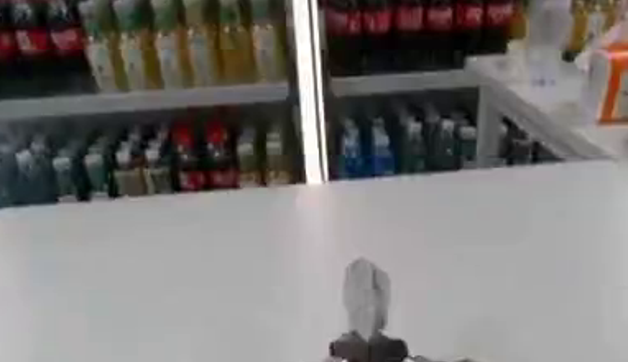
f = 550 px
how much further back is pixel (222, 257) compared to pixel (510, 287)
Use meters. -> ~0.06 meters.
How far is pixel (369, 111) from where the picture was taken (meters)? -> ~1.49 meters.
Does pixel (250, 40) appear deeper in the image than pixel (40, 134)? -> Nope.
